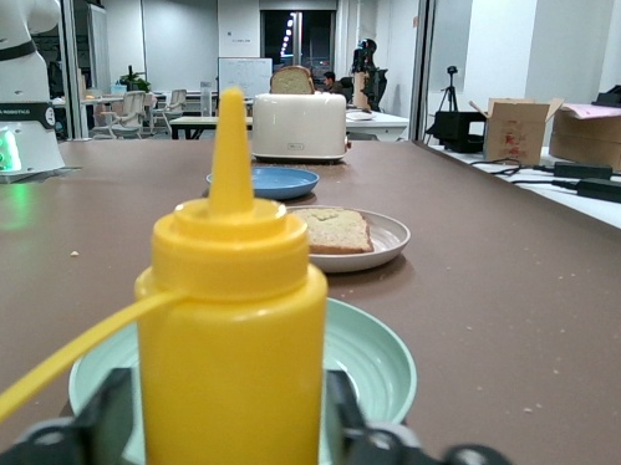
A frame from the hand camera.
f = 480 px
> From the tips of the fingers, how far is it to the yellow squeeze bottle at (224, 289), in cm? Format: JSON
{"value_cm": 8.1}
